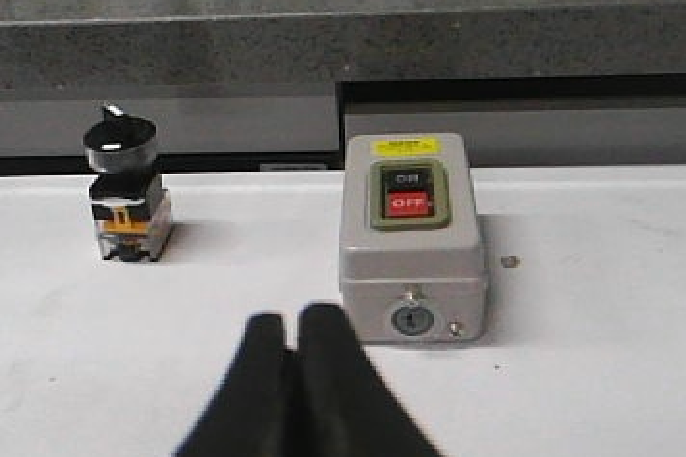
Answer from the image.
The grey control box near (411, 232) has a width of 5.5 centimetres.
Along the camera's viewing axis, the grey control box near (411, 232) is 38.3 centimetres out.
